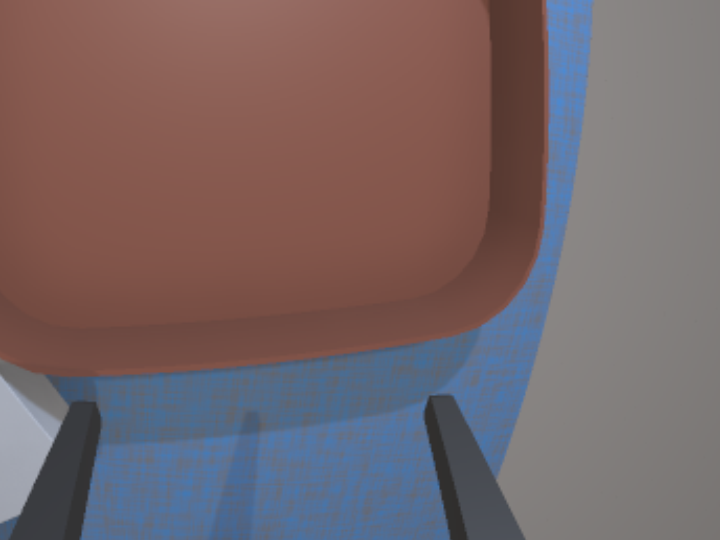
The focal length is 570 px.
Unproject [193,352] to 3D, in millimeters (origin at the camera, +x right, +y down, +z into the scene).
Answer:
(-73, 38, 246)

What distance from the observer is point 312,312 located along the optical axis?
0.30m

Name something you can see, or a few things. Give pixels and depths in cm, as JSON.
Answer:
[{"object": "bin", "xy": [231, 88], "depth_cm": 25.2}]

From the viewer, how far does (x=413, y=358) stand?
337mm

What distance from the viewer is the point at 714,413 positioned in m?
1.68

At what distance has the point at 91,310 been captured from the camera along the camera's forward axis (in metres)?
0.26

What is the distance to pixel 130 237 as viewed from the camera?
256 mm

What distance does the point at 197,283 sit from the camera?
27.4 centimetres

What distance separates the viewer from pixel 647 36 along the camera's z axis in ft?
3.70

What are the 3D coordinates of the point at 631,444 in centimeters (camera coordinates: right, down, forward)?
(80.1, 53.0, 150.8)

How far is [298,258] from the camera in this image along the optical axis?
0.29 metres
